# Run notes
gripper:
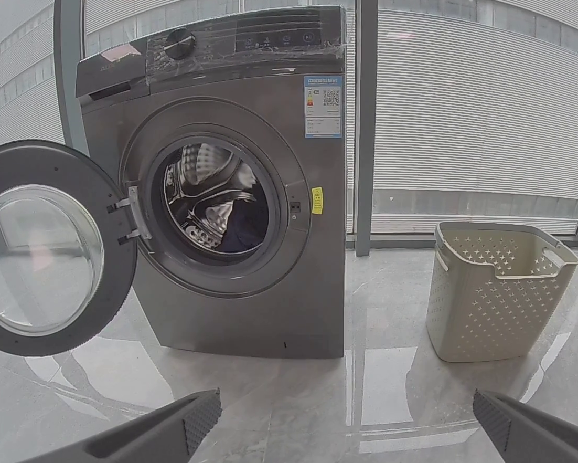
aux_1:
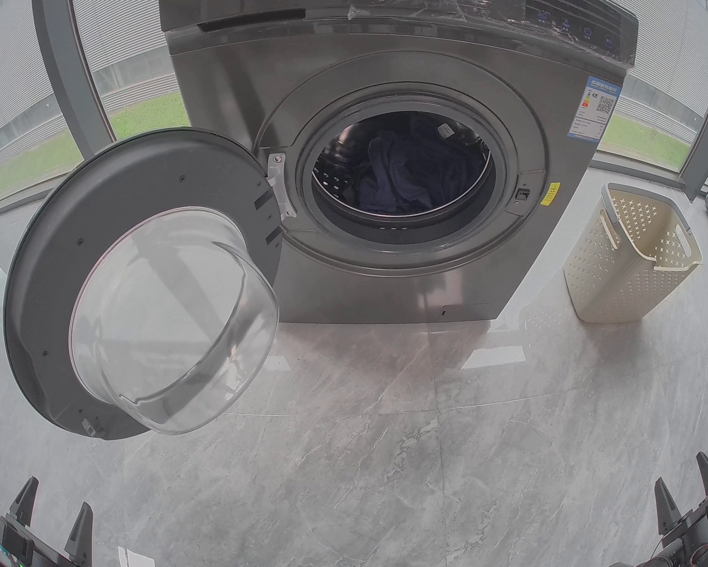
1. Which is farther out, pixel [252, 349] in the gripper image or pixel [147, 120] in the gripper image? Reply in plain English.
Of pixel [252, 349] in the gripper image and pixel [147, 120] in the gripper image, the more distant from the viewpoint is pixel [252, 349] in the gripper image.
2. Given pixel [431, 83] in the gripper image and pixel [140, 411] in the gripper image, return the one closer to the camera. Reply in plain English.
Measured from the camera, the closer of pixel [431, 83] in the gripper image and pixel [140, 411] in the gripper image is pixel [140, 411] in the gripper image.
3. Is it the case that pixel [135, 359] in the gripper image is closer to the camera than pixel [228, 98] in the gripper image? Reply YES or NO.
NO.
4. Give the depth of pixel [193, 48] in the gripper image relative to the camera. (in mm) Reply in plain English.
Measured from the camera, pixel [193, 48] in the gripper image is 446 millimetres away.
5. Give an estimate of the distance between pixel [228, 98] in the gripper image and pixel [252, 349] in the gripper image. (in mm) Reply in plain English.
The straight-line distance between pixel [228, 98] in the gripper image and pixel [252, 349] in the gripper image is 634 millimetres.
